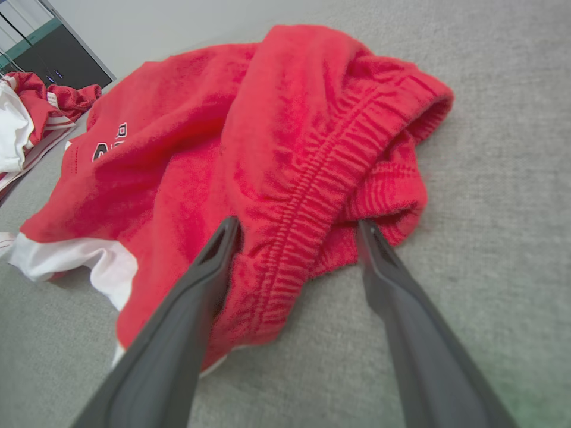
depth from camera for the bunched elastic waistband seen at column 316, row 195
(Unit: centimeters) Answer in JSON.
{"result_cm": 9.5}
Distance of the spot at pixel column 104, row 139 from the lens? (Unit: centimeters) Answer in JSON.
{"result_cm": 21.9}
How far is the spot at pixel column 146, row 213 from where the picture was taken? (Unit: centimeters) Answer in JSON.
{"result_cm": 16.0}
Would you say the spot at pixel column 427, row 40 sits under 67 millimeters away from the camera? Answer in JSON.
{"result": false}
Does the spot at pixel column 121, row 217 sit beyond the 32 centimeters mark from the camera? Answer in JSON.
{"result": false}
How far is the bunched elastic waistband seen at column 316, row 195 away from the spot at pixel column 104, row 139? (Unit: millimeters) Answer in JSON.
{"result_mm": 195}
